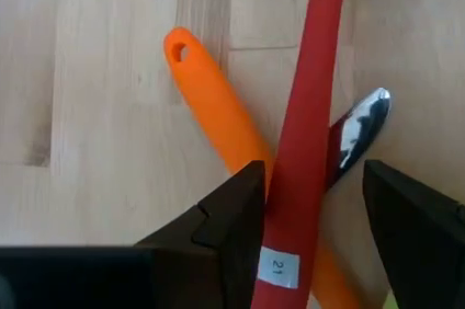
Depth-wise, along the approach, the orange utensil at (214, 102) lies in front of the fingers by 0.03 m.
The arm's lateral step to align the jaws with the orange utensil at (214, 102) is 0.03 m to the left.
From the wrist cam's viewpoint, getting the tool on the orange utensil at (214, 102) means going up.
